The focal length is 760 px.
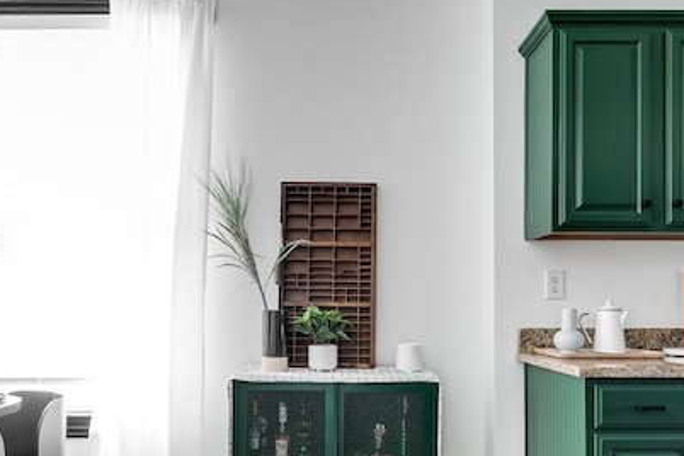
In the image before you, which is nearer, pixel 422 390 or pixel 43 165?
pixel 422 390

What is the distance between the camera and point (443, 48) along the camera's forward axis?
3.35 meters

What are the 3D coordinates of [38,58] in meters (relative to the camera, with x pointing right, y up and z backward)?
(-1.34, 0.74, -3.40)

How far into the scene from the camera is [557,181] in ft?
9.06

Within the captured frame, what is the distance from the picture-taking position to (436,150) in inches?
131

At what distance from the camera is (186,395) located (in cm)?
308

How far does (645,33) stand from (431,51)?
0.91 meters

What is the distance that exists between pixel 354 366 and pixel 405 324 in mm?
289

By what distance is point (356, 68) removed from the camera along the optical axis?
335cm

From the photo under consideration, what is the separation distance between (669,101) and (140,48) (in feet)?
6.82

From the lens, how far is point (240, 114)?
3335 mm

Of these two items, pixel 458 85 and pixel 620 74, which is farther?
pixel 458 85

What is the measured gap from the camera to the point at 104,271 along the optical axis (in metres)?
3.32

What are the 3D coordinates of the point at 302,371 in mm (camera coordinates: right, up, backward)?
(-159, -571, -2984)

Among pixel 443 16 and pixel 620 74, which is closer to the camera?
pixel 620 74

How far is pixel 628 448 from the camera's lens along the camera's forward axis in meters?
2.29

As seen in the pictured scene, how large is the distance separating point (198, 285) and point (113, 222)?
52cm

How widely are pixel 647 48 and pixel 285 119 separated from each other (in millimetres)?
1468

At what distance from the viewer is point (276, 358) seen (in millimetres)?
3015

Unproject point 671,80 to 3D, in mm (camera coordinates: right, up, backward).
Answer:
(1182, 526, -2762)

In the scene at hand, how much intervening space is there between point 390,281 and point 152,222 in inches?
40.7
